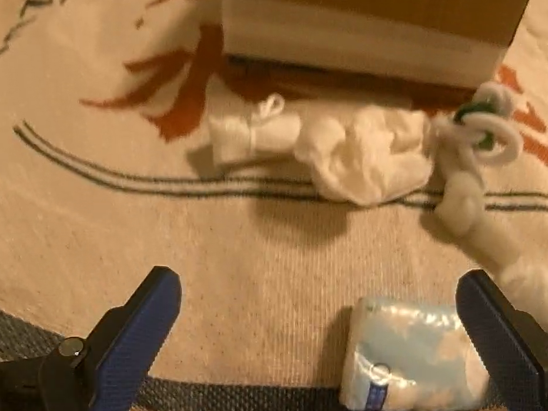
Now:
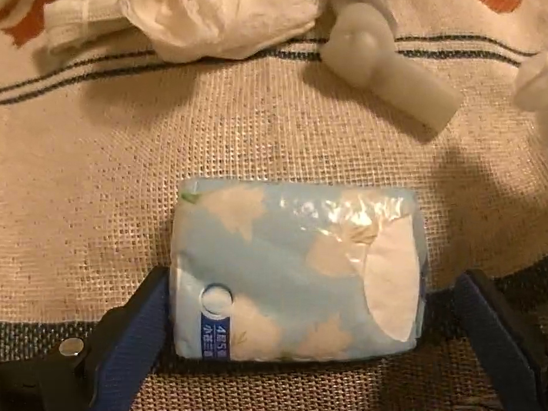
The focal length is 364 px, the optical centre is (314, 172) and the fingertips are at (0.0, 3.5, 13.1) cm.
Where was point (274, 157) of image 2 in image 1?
[406, 282]
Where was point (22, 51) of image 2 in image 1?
[173, 146]
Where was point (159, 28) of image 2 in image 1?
[333, 179]
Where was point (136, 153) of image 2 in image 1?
[308, 267]
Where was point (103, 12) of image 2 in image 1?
[268, 144]
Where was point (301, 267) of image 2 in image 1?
[433, 355]
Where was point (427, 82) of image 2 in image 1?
[504, 237]
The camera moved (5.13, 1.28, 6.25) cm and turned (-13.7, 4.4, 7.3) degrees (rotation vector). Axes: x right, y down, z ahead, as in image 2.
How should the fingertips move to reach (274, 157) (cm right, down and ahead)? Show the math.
In image 1: (406, 282)
Lens distortion: small
Corrected for the turn = (406, 282) rotated by (13.7, -4.4, -7.3) degrees = (381, 181)
Disparity in x = 381 - 274 = 107 px
Pixels from centre = 381 - 314 = 67 px
Depth = (focal length × move right - pixels from centre × move ahead) / disparity = (364 × 5.13 - 67 × 6.25) / 107 = (1867.32 - 418.75) / 107 = 1448.57 / 107 = 13.5 cm
Right of the camera = (x - centre x) × depth / focal length = (274 - 314) × 13.5 / 364 = -1.5 cm
Down from the camera = (y - centre y) × depth / focal length = (157 - 172) × 13.5 / 364 = -0.6 cm
From the fingertips = (right, down, depth) - fingertips = (-1.5, -0.6, 13.5) - (0.0, 3.5, 13.1) = (-1.5, -4.1, 0.4) cm
Between the fingers? no
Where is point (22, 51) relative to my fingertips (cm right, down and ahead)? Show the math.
In image 1: (173, 146)
Lens distortion: too large to triangulate
Depth by eye ≈ 14.6 cm
Right of the camera ≈ -16.4 cm
Down from the camera ≈ -6.8 cm
From the fingertips = (right, down, depth) - fingertips = (-16.4, -6.8, 14.6) - (0.0, 3.5, 13.1) = (-16.4, -10.3, 1.5) cm
Between the fingers? no
